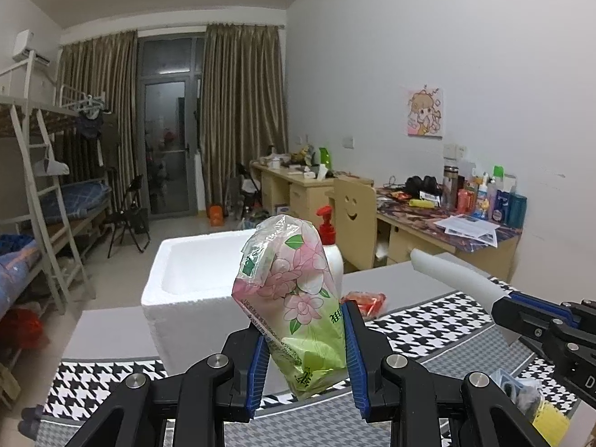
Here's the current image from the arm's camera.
Operator: Would the white foam box at x=192, y=312 appear on the right or left if this photo were shown mirrored?
Robot: right
Operator: For a grab at the centre of this view, which way would the grab be too far relative to the white foam box at x=192, y=312, right or left?
Robot: right
